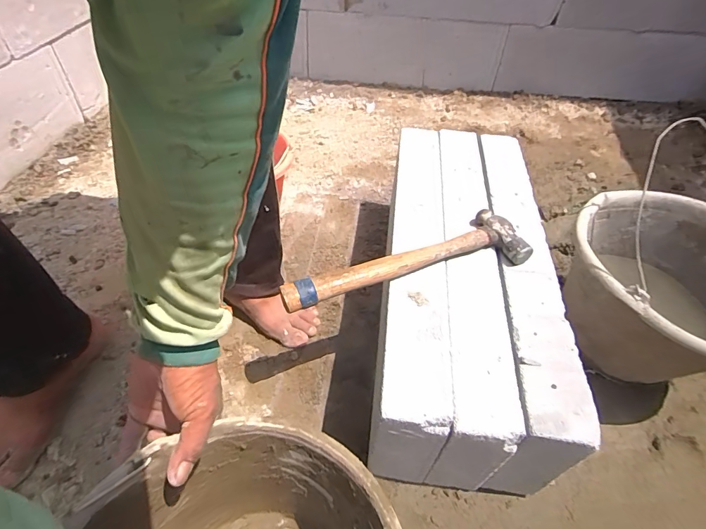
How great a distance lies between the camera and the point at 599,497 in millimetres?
559

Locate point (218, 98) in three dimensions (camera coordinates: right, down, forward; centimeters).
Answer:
(-8.4, -10.3, 24.7)

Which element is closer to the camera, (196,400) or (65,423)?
(196,400)

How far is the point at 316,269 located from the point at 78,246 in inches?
18.63

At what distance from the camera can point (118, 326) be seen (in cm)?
67.8

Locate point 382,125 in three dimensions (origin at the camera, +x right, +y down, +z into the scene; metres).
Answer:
(0.086, -0.406, 1.165)

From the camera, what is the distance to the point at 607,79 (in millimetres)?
1248

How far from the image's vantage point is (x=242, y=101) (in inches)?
9.94

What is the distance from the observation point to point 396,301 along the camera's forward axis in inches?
19.79

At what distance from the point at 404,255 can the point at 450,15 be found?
950mm

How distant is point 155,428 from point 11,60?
35.05 inches

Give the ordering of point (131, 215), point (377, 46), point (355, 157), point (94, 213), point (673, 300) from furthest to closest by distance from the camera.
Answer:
point (377, 46), point (355, 157), point (94, 213), point (673, 300), point (131, 215)

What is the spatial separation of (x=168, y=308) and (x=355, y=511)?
253 millimetres

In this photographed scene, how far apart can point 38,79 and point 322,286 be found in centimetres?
89.9

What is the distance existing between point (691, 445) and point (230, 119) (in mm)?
771

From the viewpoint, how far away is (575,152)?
3.605ft

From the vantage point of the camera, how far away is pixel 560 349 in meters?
0.466

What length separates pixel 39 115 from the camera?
907 millimetres

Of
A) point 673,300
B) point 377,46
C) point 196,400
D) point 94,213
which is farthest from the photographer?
point 377,46

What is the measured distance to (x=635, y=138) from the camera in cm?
112.1

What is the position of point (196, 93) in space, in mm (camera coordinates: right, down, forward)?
(-94, -103, 238)

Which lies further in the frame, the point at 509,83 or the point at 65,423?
the point at 509,83

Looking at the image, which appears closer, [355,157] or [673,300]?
[673,300]
